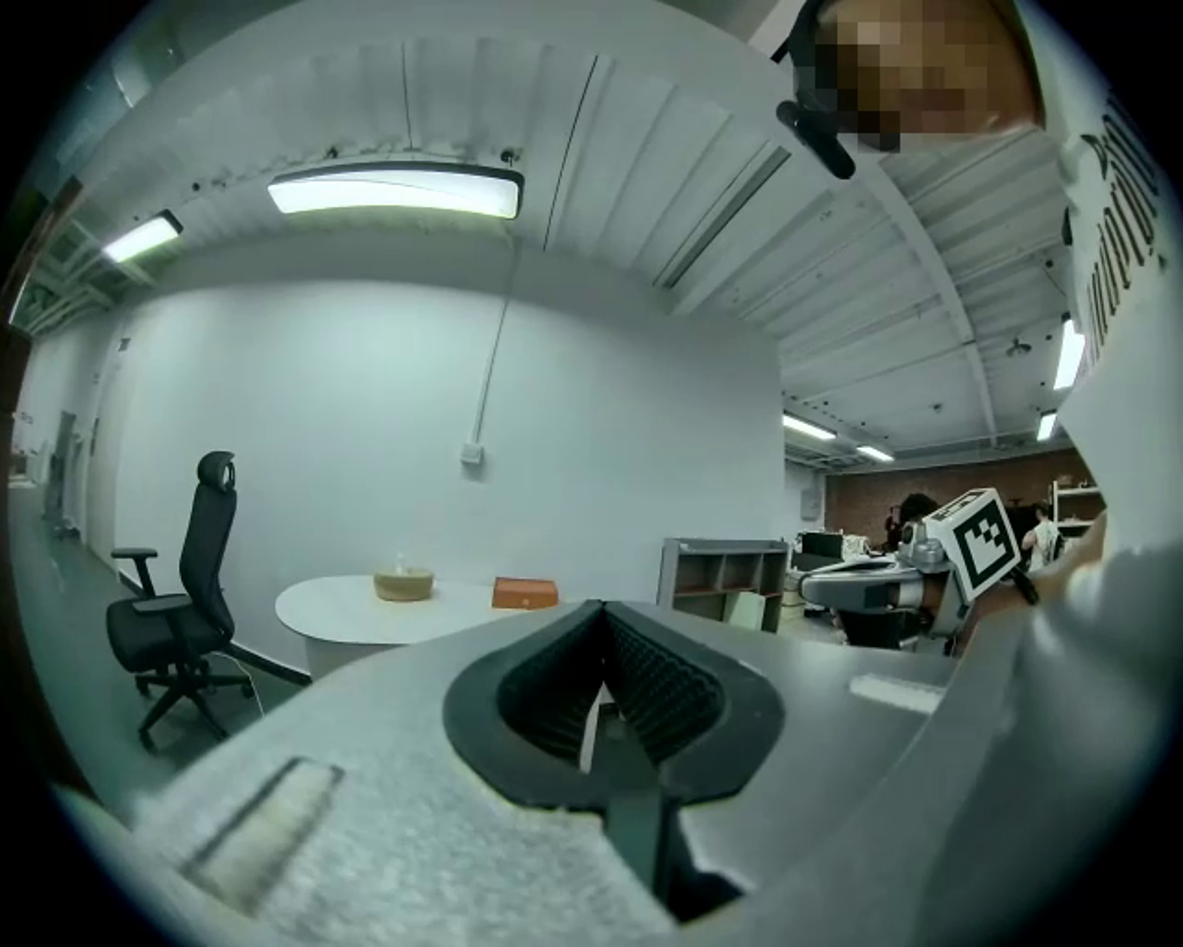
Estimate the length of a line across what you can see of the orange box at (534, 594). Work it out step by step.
Actual span ~ 23.7 cm
Endpoints: (494, 592), (557, 596)
Span in the image = sqrt((557 - 494)**2 + (596 - 592)**2) = 63 px
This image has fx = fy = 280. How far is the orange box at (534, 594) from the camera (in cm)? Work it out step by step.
Depth = focal length * actual span / span in the image = 280 * 23.7 / 63 = 105.3 cm
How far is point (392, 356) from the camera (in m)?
1.127
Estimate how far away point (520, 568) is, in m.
1.228
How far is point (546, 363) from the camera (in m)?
1.343
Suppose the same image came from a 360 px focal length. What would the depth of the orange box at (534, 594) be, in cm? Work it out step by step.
Depth = focal length * actual span / span in the image = 360 * 23.7 / 63 = 135.4 cm
